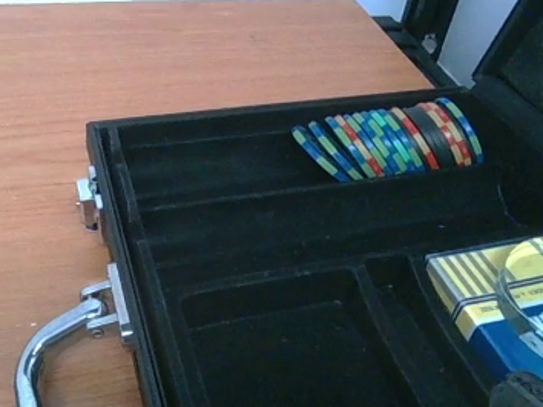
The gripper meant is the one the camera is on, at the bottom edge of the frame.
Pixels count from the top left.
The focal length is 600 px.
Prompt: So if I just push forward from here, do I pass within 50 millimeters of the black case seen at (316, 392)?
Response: No

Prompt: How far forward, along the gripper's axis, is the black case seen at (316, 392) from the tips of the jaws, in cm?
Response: I'd say 8.3 centimeters.

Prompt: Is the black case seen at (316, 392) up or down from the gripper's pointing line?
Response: The gripper should go down.

